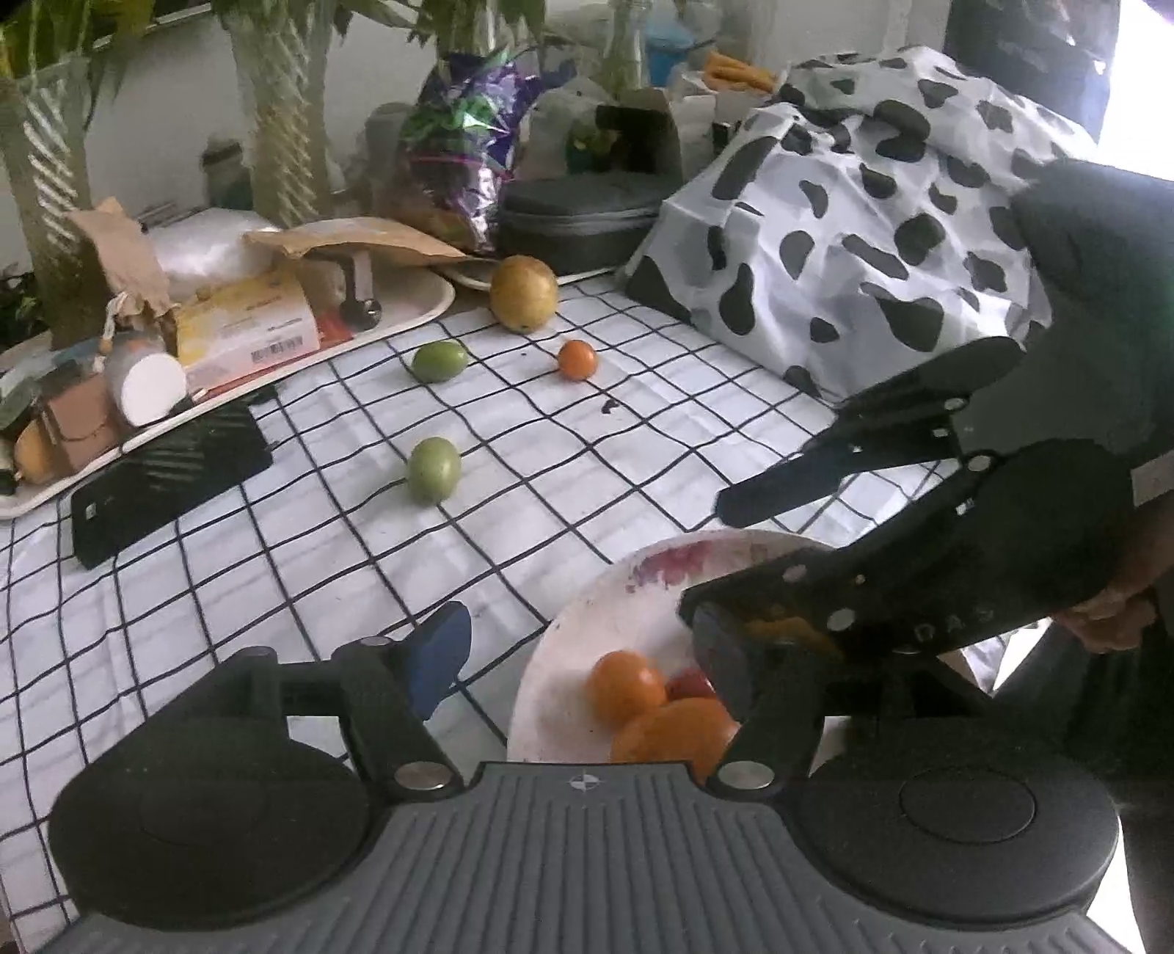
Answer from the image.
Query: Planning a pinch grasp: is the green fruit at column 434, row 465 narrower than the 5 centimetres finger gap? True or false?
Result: true
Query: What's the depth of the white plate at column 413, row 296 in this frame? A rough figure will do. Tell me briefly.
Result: Roughly 43 centimetres from the viewpoint.
